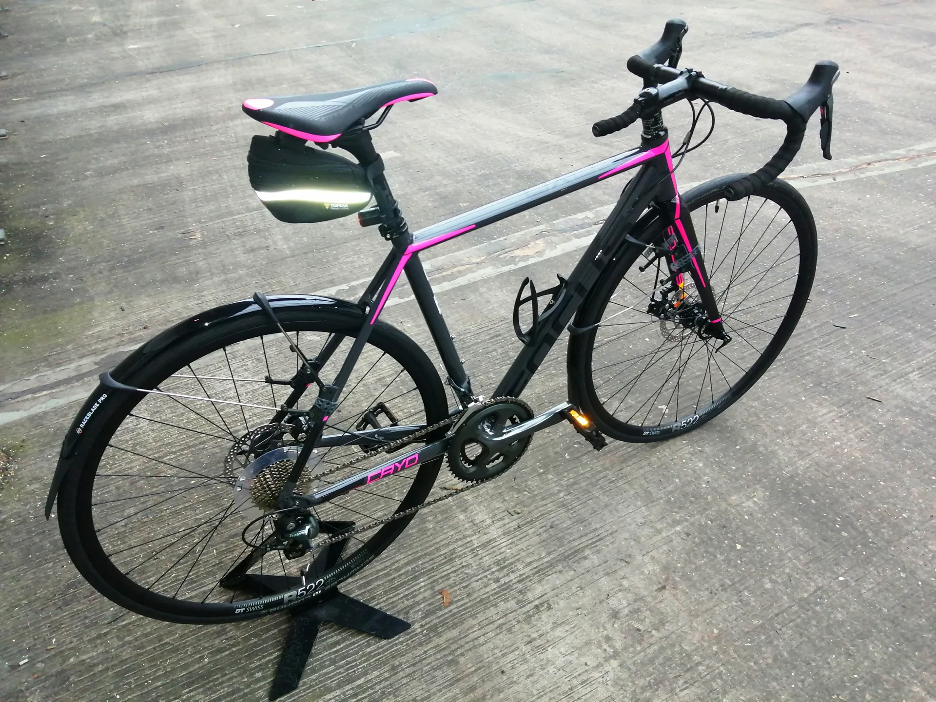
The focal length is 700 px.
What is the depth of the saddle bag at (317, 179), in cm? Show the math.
Opposite edges: (248, 165), (371, 199)
Physical span ≈ 18.2 cm
Apparent span = √((371 − 248)² + (199 − 165)²) = 128 px
Distance = focal length × physical span ÷ apparent span = 700 × 18.2 ÷ 128 = 99.5 cm
